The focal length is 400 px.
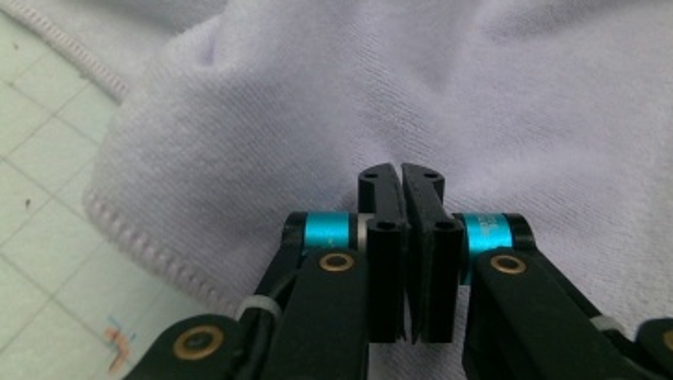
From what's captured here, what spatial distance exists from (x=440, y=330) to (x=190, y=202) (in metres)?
0.059

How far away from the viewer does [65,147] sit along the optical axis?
13.2 centimetres

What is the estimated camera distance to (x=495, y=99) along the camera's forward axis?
131 mm

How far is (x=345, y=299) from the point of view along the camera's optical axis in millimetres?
63

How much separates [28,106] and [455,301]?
0.149m

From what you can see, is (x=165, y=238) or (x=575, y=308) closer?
(x=575, y=308)

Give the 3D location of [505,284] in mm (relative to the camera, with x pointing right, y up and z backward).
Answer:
(28, -15, -65)

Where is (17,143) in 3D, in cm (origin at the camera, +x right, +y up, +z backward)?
(-10.2, 1.5, -13.4)

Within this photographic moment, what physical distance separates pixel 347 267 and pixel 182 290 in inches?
1.61

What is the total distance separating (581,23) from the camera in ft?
0.502

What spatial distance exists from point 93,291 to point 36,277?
1.8 cm

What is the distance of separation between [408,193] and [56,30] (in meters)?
0.149

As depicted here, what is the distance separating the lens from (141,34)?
0.145 metres

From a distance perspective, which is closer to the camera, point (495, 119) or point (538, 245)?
point (538, 245)

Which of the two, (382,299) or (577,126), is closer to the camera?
(382,299)

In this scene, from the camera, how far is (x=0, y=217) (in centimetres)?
12.3

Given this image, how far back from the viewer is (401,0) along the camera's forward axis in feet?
0.465

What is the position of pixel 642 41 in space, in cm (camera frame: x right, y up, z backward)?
(11.6, 5.6, -14.4)

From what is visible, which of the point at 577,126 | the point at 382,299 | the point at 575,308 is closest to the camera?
the point at 575,308

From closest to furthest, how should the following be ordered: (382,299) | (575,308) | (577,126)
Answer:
(575,308), (382,299), (577,126)

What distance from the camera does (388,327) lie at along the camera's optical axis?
0.082 metres

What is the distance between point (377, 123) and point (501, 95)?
4.7 cm

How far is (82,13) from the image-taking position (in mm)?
157
